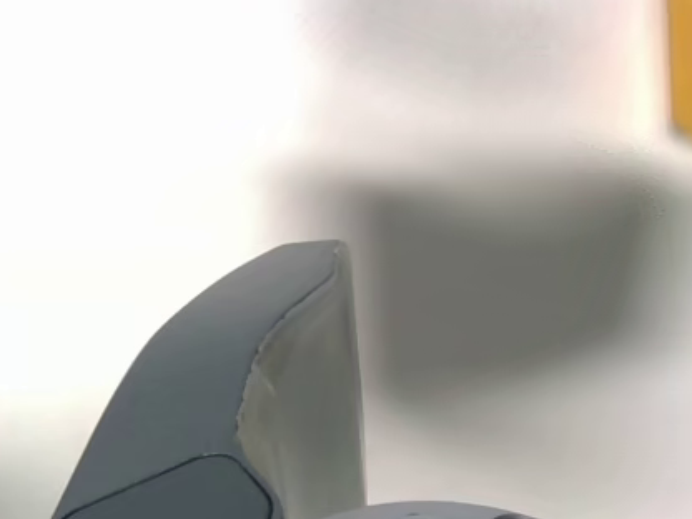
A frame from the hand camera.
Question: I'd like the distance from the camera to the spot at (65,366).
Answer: 23.4 cm

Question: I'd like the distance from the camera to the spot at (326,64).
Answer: 18.0 cm

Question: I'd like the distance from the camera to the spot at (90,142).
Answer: 19.2 cm

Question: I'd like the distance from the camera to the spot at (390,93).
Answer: 18.3 cm

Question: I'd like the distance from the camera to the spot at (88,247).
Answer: 21.0 cm

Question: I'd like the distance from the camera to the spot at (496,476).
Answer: 25.7 cm

